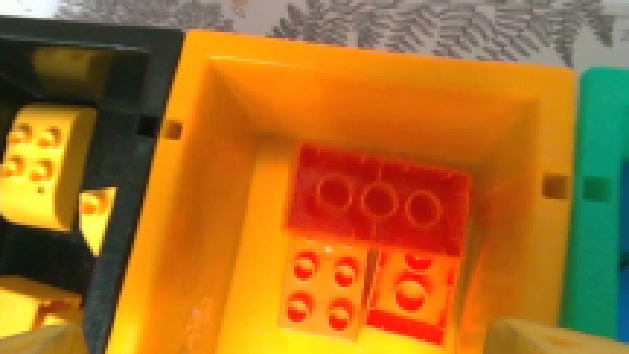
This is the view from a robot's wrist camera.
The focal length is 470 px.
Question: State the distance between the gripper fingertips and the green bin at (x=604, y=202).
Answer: 91 millimeters

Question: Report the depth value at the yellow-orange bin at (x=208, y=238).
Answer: 173 millimeters

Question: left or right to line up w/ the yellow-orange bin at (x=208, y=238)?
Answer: Left

